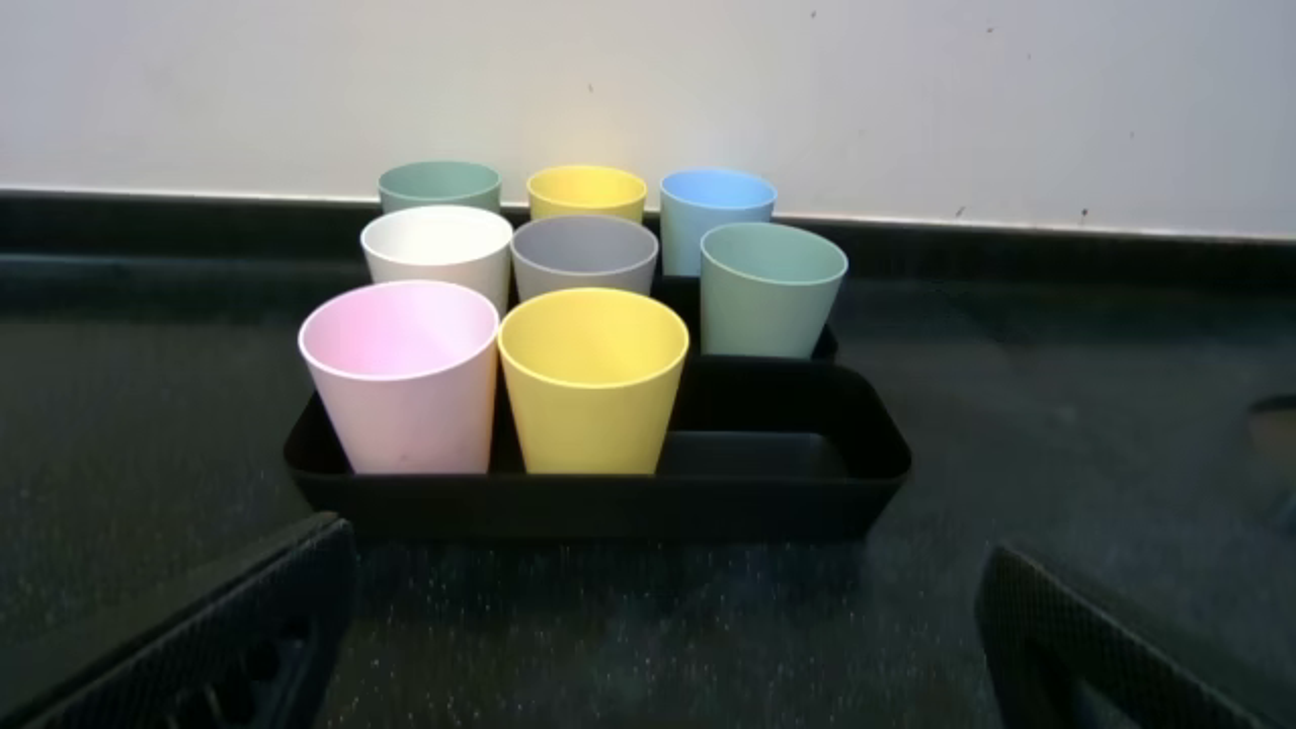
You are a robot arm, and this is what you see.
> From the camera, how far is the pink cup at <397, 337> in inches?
11.0 inches.
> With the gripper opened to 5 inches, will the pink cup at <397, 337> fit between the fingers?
Yes.
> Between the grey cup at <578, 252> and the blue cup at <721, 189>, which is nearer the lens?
The grey cup.
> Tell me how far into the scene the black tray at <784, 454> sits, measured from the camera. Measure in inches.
13.4 inches.
